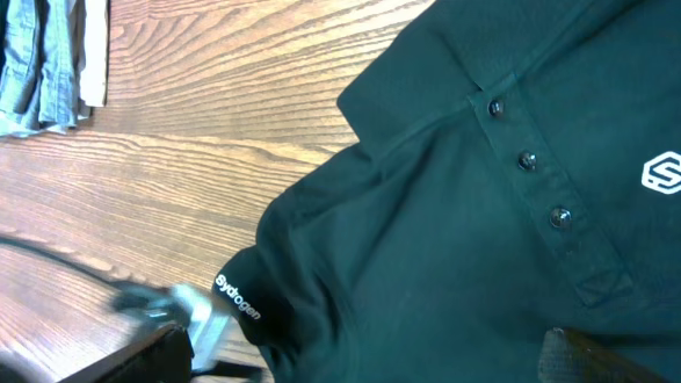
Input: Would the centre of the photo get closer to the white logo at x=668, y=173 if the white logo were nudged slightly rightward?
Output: no
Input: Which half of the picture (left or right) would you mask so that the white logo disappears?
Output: right
